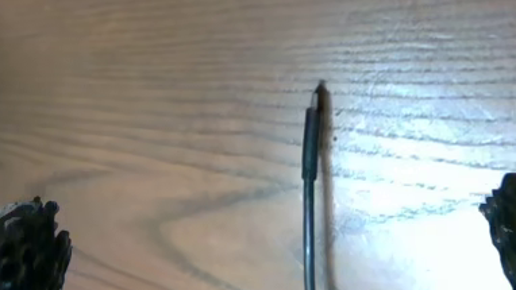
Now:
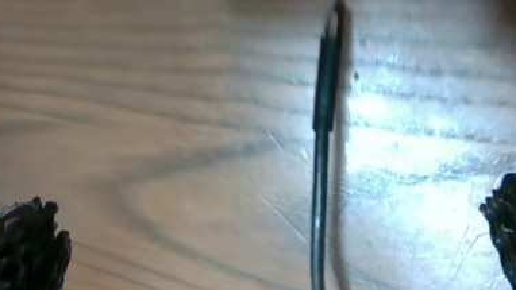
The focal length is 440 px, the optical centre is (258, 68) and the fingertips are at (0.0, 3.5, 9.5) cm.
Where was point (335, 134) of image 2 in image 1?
[322, 182]
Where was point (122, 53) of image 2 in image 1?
[164, 117]
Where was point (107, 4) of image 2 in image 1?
[154, 81]
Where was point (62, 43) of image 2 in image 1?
[120, 109]
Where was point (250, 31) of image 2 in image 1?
[259, 104]
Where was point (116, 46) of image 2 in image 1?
[160, 112]
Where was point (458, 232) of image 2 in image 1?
[420, 261]
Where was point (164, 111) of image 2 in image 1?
[195, 163]
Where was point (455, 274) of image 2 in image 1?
out of view
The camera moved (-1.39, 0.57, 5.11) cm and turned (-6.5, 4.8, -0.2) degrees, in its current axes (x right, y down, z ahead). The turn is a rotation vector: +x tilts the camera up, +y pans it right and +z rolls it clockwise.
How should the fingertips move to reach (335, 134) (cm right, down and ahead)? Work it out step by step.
Match in image 1: (322, 182)
Lens distortion: small
Without the rotation = (322, 182) rotated by (6.5, -4.8, 0.2) degrees = (283, 129)
Shift in x = 283 - 335 = -52 px
Pixels from centre = 283 - 258 = 25 px
Depth = (focal length * move right - pixels from centre * move ahead) / shift = (440 * (-1.39) - 25 * 5.11) / (-52) = (-611.6 - 127.75) / (-52) = -739.35 / (-52) = 14.2 cm
Right of the camera = (x - centre x) * depth / focal length = (335 - 258) * 14.2 / 440 = 2.5 cm
Down from the camera = (y - centre y) * depth / focal length = (134 - 68) * 14.2 / 440 = 2.1 cm
From the fingertips = (right, down, depth) - fingertips = (2.5, 2.1, 14.2) - (0.0, 3.5, 9.5) = (2.5, -1.4, 4.7) cm
Would the fingertips close on that exact spot? no
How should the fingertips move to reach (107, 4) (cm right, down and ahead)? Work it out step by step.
Match in image 1: (154, 81)
Lens distortion: small
Without the rotation = (154, 81) rotated by (6.5, -4.8, 0.2) degrees = (114, 30)
Shift in y = 30 - 4 = 26 px
Pixels from centre = 30 - 68 = -38 px
Depth = (focal length * move down - pixels from centre * move ahead) / shift = (440 * 0.57 - (-38) * 5.11) / 26 = (250.8 - (-194.18)) / 26 = 444.98 / 26 = 17.1 cm
Right of the camera = (x - centre x) * depth / focal length = (107 - 258) * 17.1 / 440 = -5.9 cm
Down from the camera = (y - centre y) * depth / focal length = (4 - 68) * 17.1 / 440 = -2.5 cm
From the fingertips = (right, down, depth) - fingertips = (-5.9, -2.5, 17.1) - (0.0, 3.5, 9.5) = (-5.9, -6.0, 7.6) cm
Would the fingertips close on that exact spot? no
